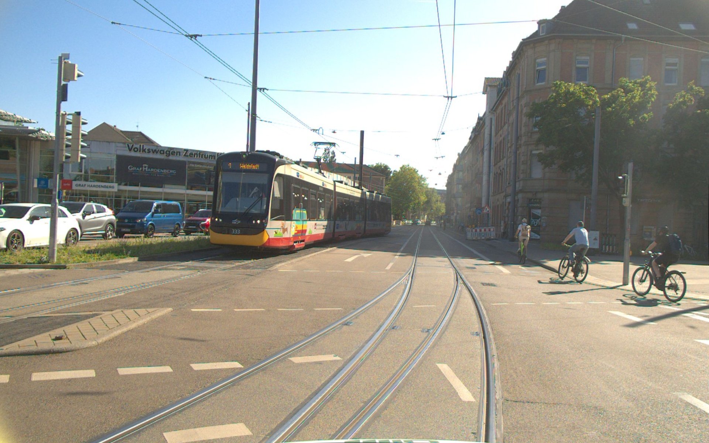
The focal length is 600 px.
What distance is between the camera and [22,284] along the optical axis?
11886 millimetres

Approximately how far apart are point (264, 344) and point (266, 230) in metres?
12.4

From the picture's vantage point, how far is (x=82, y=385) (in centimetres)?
544

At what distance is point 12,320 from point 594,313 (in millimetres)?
10051

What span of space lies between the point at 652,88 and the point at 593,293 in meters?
29.1

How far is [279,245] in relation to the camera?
2057 centimetres

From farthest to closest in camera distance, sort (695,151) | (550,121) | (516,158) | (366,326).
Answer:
(516,158), (695,151), (550,121), (366,326)

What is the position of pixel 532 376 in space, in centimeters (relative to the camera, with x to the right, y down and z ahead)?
(188, 165, 649)

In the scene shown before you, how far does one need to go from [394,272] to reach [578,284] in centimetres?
550

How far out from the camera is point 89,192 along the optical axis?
55118 millimetres

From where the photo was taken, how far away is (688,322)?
35.2ft

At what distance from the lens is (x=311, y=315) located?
10.00 metres

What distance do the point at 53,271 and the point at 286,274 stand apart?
5.55 m

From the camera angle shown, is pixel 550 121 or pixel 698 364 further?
pixel 550 121

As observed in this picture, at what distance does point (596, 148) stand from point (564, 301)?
26.4m

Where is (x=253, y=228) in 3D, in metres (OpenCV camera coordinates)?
(-3.49, 0.33, 19.55)

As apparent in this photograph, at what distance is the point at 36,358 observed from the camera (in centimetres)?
614

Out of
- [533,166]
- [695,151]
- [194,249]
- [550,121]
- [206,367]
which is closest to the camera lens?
[206,367]

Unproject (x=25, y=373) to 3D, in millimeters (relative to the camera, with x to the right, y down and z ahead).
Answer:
(-3236, 1433, 5765)

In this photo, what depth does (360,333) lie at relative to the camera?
8475mm

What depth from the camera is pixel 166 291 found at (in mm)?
11914

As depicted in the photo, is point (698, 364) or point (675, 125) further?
point (675, 125)

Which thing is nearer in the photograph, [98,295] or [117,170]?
[98,295]
